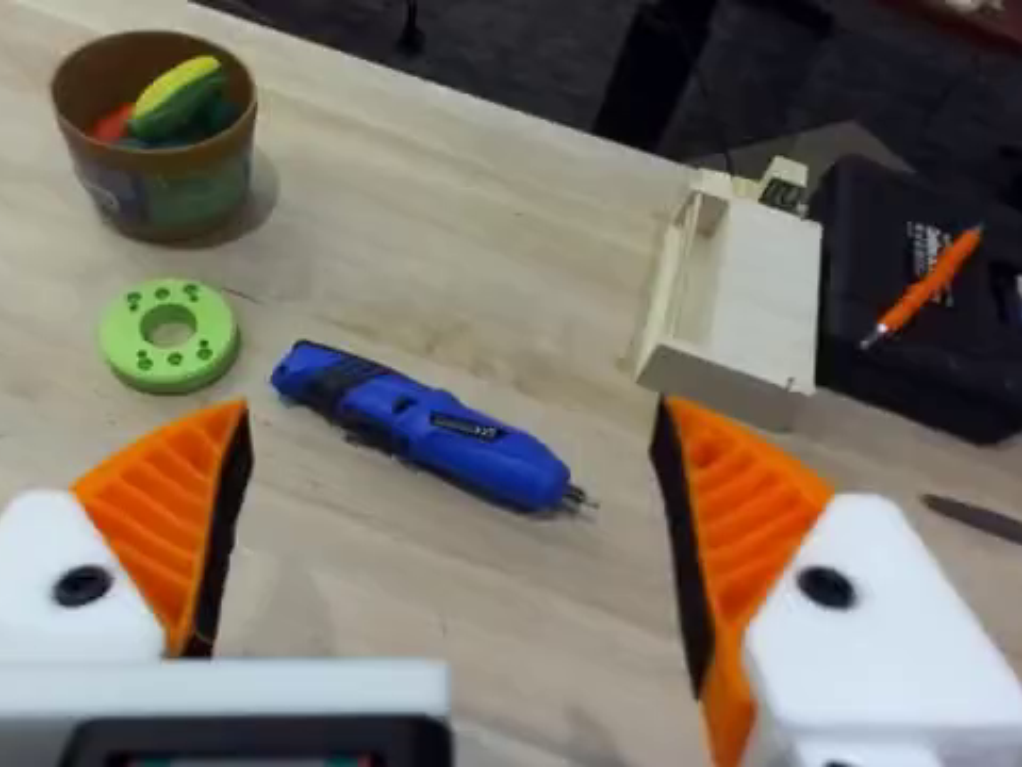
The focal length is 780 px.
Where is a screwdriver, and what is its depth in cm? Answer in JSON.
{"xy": [424, 427], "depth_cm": 49.1}
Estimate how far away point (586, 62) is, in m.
2.488
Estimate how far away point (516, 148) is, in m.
0.719
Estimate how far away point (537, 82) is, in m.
2.401
